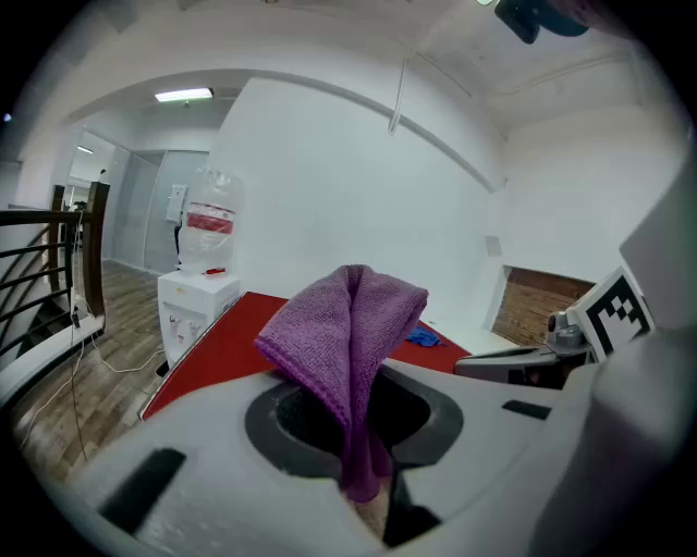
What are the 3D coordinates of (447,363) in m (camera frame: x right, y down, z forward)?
(0.440, 0.392, 0.627)

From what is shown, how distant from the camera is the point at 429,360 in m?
0.64

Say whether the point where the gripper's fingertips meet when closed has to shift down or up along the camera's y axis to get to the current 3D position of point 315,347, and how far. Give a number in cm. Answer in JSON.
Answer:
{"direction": "up", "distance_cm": 2.1}

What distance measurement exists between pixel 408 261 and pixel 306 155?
948 mm

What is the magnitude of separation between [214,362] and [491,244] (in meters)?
2.11

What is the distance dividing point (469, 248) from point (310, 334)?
5.451 ft

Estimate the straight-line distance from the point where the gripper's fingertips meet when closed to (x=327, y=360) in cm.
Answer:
4.8

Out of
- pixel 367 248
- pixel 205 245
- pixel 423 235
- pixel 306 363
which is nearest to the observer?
pixel 306 363

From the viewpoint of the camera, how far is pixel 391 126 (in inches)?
35.20

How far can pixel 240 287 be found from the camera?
0.83 meters

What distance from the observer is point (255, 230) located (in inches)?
32.03

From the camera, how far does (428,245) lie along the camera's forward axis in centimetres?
114.4

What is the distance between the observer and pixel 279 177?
79.1 cm

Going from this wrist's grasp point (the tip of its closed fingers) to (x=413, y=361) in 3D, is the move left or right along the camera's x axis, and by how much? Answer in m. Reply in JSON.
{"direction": "right", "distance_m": 0.257}

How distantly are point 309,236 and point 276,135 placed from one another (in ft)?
2.12

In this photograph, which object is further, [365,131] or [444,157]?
[444,157]

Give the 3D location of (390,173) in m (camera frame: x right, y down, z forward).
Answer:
(0.270, -0.683, 0.961)

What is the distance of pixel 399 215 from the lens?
1034mm

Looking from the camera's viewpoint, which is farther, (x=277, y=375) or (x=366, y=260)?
(x=366, y=260)

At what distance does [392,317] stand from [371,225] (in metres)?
0.98

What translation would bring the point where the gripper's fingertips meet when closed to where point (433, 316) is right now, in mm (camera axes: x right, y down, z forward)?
(711, 279, 1180)

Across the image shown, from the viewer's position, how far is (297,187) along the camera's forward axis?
2.727ft

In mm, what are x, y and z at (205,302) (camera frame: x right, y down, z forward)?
(-568, 103, 524)

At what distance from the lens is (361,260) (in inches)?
40.14

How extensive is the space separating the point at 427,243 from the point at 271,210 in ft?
3.47

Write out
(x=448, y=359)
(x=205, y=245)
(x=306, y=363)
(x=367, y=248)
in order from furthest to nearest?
(x=367, y=248) > (x=448, y=359) > (x=205, y=245) > (x=306, y=363)

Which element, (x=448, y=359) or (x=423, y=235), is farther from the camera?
(x=423, y=235)
